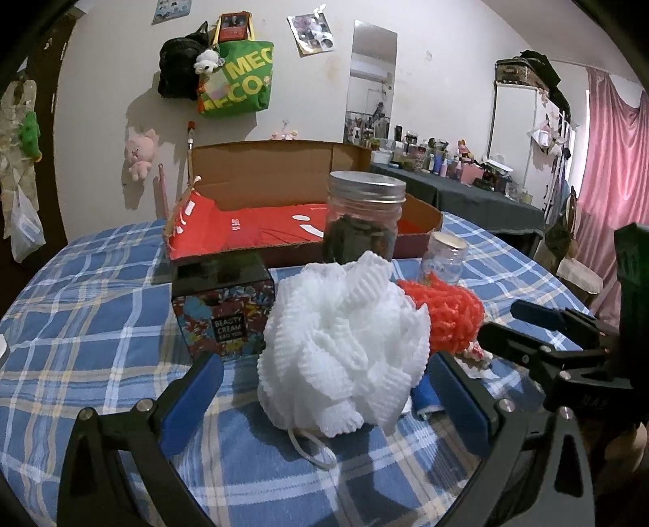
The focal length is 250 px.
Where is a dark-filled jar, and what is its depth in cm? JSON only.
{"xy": [364, 213], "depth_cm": 15.8}
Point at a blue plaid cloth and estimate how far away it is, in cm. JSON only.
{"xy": [397, 476], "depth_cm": 10.7}
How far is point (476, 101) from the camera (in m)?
1.268
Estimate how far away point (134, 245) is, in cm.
31.5
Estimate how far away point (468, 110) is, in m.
1.303
